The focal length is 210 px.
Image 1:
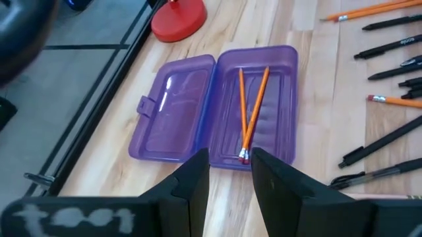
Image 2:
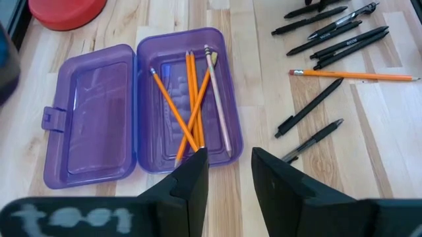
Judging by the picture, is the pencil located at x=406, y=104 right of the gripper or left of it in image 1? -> Right
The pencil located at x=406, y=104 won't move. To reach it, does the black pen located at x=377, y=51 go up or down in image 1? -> Down
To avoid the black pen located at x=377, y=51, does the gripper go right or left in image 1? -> Left
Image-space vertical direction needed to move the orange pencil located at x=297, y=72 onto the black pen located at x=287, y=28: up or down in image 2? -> Up
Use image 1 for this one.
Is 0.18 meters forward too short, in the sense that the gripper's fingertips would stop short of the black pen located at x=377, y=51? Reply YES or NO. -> YES
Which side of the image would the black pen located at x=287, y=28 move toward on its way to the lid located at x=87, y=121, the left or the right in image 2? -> Left
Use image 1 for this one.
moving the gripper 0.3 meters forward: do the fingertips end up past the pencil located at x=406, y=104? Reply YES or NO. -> YES
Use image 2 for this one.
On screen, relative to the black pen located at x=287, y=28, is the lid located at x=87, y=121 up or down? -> Down
